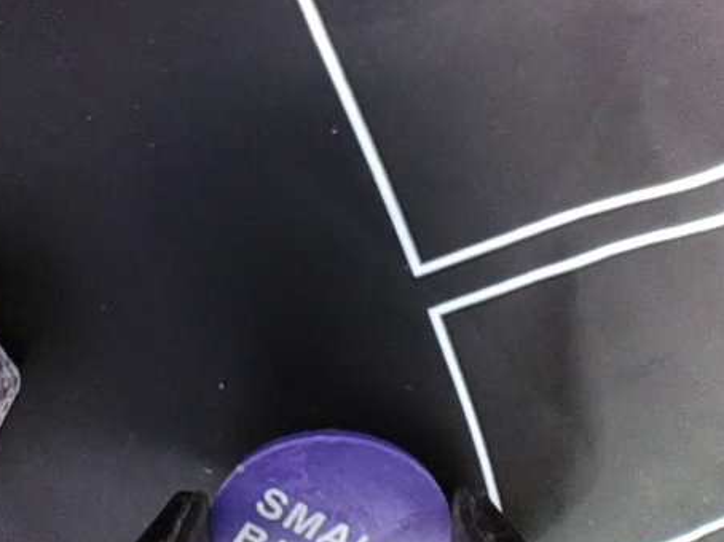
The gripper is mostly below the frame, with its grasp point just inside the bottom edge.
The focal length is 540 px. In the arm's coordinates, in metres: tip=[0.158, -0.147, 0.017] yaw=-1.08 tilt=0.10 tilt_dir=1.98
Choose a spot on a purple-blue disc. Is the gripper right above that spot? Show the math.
Purple-blue disc: pixel (330, 522)
Where the gripper would land: (330, 518)
Offset right in the image: about 0.001 m
Offset up in the image: about 0.008 m
Image right, in the arm's axes = (cos(yaw), sin(yaw)) = (cos(-1.08), sin(-1.08)) = (0.471, -0.882)
Image up, in the arm's axes = (-sin(yaw), cos(yaw)) = (0.882, 0.471)
Move = offset right * image right + offset up * image up = 0.001 * (0.471, -0.882) + 0.008 * (0.882, 0.471) = (0.008, 0.003) m
Target = tip + move = (0.158, -0.147) + (0.008, 0.003) = (0.166, -0.144) m
Distance to move = sqrt(0.008^2 + 0.003^2) = 0.009 m
Lined up (within 0.02 m)? 0.009 < 0.02, so yes
